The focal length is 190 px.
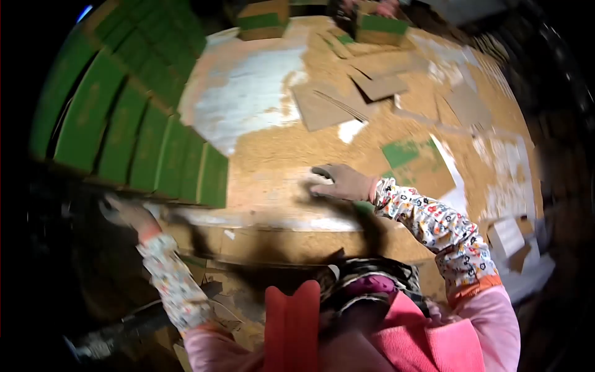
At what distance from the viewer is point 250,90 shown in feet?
2.46

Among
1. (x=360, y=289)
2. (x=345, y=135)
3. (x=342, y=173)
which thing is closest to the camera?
(x=360, y=289)

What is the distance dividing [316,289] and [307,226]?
34.0cm

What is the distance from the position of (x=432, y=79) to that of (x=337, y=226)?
32.34 inches

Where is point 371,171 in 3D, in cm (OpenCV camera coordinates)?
(19.2, -6.9, 64.6)

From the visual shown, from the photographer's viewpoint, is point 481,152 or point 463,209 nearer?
point 463,209

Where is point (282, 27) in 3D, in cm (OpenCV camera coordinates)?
(-20.7, -99.9, 83.5)

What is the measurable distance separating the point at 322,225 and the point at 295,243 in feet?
0.49

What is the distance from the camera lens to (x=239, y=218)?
0.64 metres

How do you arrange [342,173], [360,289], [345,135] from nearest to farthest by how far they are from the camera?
[360,289], [342,173], [345,135]

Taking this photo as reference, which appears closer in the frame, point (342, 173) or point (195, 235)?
point (342, 173)

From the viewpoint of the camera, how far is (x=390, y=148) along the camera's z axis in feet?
2.17

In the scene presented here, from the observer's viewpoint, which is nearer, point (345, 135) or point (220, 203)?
point (220, 203)

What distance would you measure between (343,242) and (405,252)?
0.789 ft

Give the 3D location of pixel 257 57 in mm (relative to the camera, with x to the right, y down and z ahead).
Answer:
(-316, -715, 809)

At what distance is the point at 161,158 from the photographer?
320 millimetres

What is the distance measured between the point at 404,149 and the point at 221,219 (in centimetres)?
73.4

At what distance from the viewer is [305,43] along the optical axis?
0.79 meters

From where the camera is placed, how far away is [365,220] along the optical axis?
63.2 centimetres

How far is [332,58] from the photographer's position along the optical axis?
736 mm

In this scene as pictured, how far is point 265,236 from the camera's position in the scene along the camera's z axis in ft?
2.39

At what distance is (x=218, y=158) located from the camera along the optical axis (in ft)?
1.88

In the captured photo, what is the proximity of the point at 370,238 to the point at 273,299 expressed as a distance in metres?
0.43
